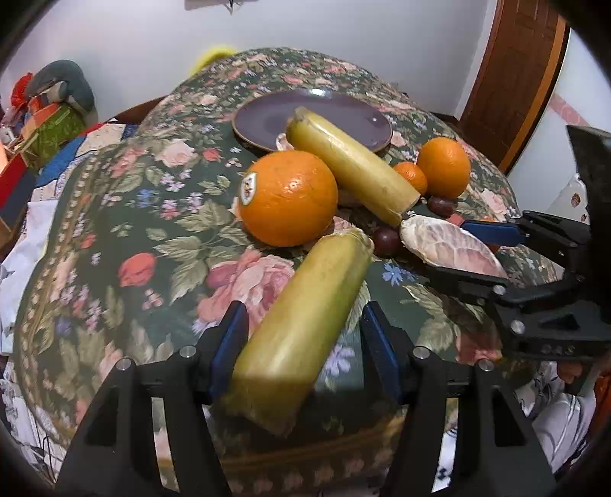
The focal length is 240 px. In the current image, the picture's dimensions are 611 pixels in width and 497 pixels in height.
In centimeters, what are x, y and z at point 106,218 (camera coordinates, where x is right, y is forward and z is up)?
(-17.3, 14.8, 2.4)

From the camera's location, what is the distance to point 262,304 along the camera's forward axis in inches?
5.05

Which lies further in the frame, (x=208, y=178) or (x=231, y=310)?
(x=208, y=178)

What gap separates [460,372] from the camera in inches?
2.33

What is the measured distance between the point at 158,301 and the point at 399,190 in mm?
167

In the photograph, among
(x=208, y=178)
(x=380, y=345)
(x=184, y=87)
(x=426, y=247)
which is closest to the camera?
(x=380, y=345)

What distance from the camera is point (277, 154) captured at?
5.76 inches

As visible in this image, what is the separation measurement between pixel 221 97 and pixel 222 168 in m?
0.295

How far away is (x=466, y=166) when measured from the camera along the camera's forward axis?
178 millimetres

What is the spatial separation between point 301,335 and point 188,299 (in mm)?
75

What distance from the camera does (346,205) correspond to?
18.4 cm

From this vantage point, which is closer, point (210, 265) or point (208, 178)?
point (210, 265)

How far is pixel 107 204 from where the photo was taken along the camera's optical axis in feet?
0.516

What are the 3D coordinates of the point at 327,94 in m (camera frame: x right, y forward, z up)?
(0.033, 0.307, 0.234)

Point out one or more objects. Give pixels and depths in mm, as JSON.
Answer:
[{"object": "pomelo segment", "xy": [450, 245], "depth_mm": 142}]

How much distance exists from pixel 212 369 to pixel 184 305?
0.066 m

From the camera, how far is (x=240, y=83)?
387 millimetres

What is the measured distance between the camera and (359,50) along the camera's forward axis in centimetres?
114.7
